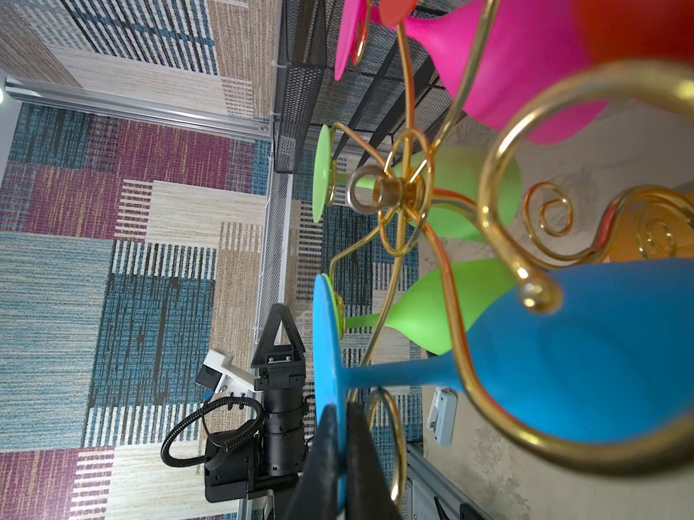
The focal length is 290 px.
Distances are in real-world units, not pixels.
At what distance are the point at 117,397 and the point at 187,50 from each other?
25.98 inches

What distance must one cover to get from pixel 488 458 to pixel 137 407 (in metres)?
0.687

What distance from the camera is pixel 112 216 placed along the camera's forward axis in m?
0.647

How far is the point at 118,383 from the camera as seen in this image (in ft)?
1.991

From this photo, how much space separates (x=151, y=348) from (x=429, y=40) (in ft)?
2.377

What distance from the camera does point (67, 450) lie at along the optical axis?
0.568 meters

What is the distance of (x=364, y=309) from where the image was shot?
78.3cm

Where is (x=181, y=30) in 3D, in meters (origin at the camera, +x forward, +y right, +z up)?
(0.494, -0.285, 0.369)

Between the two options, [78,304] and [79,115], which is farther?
[79,115]

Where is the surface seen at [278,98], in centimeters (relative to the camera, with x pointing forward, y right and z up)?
(59.8, -14.2, 31.2)

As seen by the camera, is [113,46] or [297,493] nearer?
[297,493]

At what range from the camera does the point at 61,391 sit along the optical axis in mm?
578

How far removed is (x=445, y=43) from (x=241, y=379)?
41.1 cm

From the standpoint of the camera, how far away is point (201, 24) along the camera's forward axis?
1.584 ft

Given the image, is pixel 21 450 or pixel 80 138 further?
pixel 80 138

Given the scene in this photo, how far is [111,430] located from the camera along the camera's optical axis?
592mm

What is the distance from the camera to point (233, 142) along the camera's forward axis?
74.8 cm

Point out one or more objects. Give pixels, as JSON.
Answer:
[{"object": "blue wine glass", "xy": [605, 351]}]
